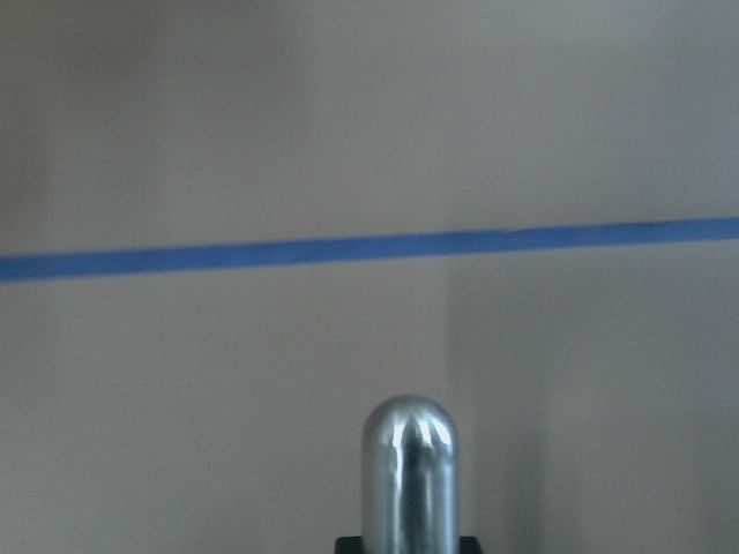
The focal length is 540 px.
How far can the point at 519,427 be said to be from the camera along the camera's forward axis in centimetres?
20.6

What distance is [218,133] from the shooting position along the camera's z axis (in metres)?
0.197

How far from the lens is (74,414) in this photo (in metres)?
0.192

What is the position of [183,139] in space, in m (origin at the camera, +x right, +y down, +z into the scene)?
(-0.068, -0.052, 0.196)

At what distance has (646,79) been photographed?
0.211 m

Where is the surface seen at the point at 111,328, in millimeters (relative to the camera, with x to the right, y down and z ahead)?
(-93, 17, 194)

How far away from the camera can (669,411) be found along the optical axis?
0.694ft

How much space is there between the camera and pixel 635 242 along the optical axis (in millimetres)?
212

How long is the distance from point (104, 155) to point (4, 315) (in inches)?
2.65

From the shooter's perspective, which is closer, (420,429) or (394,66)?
(420,429)

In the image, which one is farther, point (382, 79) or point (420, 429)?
point (382, 79)

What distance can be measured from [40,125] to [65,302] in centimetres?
6.4

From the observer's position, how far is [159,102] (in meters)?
0.195

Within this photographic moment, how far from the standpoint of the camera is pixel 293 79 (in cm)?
19.9

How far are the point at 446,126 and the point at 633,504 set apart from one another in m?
0.165

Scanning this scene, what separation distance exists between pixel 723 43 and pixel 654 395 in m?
0.143

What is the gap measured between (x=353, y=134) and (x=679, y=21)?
137mm

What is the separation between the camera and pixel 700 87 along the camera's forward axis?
0.699ft

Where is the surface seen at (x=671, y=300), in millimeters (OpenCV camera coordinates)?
(119, 8, 212)

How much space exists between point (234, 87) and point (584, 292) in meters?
0.154
